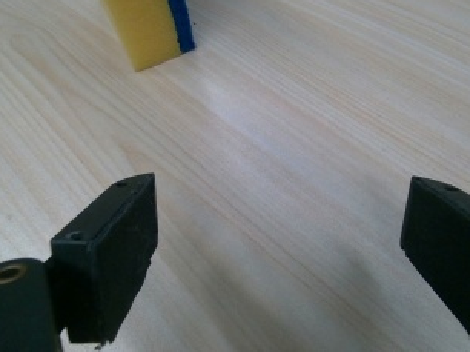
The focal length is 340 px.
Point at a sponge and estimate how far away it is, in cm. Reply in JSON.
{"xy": [148, 22], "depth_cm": 14.9}
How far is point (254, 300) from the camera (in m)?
0.114
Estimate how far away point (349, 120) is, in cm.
14.6
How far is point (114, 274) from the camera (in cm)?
6.9
